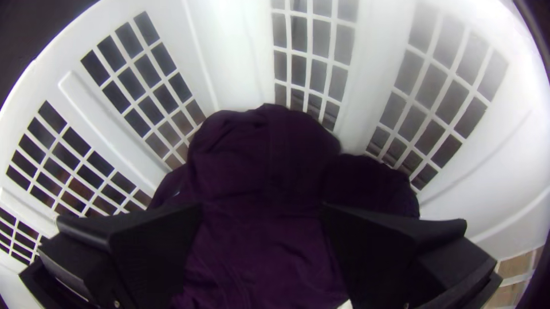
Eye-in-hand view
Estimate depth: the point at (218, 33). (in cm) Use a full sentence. The depth of the point at (218, 33) is 17.7 cm.
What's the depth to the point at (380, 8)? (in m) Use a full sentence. The camera is separated from the point at (380, 8) by 0.087 m.
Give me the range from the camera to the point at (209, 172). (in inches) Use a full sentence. Seen from the camera, the point at (209, 172) lies at a depth of 7.1 in.
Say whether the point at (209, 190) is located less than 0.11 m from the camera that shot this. No.
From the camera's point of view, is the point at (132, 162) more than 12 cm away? Yes.
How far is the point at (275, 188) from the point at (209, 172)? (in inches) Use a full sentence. The real-world distance between the point at (275, 188) and the point at (209, 172) is approximately 2.5 in.
